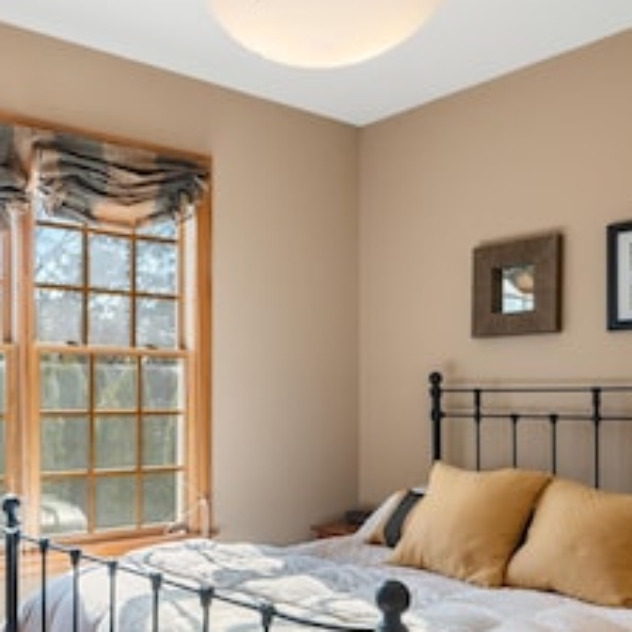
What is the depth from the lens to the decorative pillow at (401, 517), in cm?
335.8
